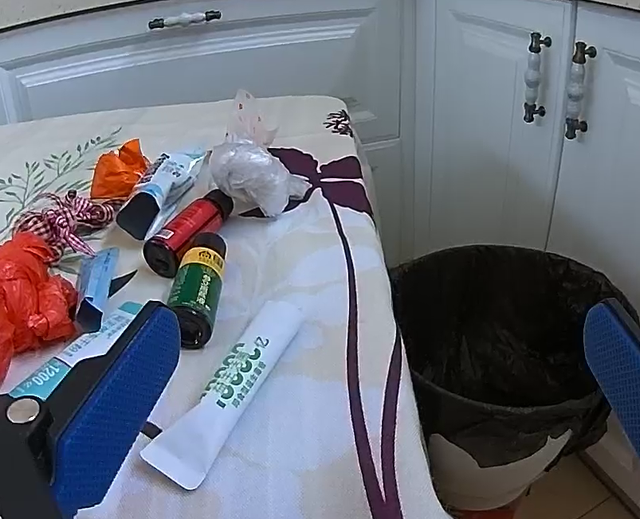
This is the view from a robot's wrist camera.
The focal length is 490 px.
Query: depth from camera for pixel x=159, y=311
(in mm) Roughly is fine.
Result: 119mm
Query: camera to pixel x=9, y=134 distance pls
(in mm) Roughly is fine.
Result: 508mm
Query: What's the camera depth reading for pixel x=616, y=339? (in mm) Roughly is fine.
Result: 93mm
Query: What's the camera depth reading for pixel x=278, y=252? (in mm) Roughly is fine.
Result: 276mm
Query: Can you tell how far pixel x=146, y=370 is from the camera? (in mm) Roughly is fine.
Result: 108mm
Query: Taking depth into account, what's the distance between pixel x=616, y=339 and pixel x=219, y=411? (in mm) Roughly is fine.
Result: 137mm
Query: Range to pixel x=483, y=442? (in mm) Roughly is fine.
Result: 384mm
